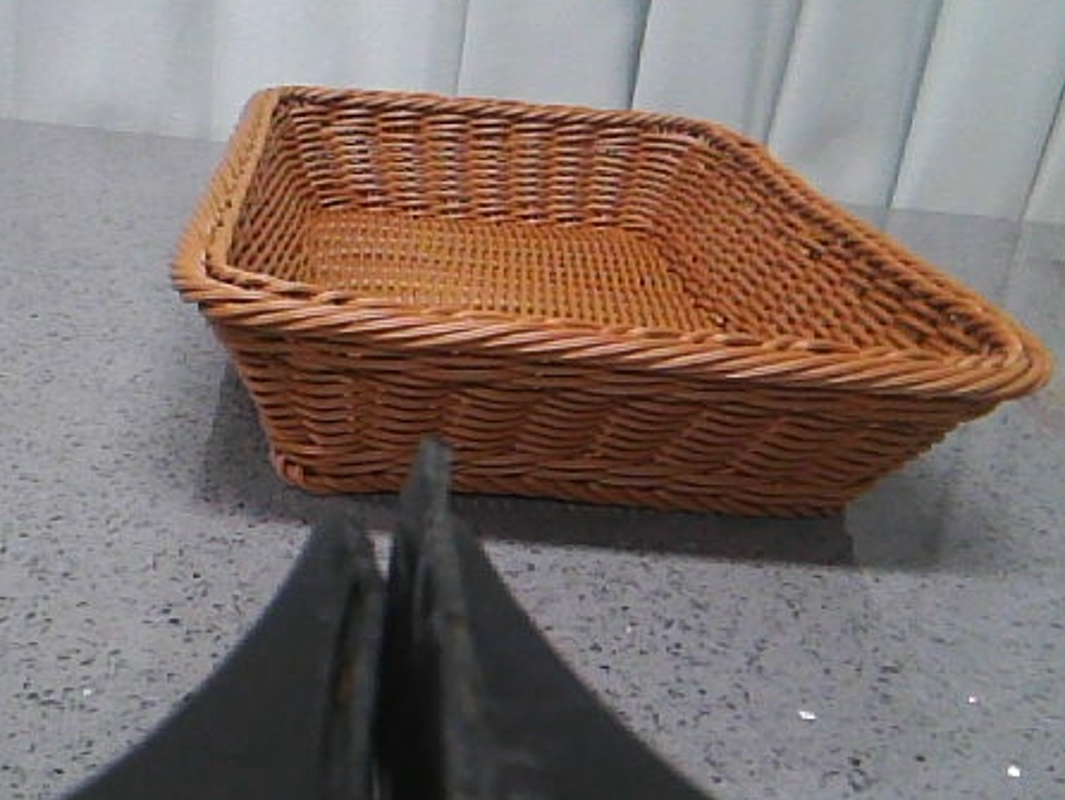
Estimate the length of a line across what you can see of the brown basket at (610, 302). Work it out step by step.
Actual size ≈ 23.9 cm
Edge pixels: (174, 282), (1018, 325)
Apparent size = √((1018 − 174)² + (325 − 282)²) = 845 px
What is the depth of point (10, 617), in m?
0.271
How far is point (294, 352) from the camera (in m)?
0.300
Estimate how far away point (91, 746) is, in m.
0.234
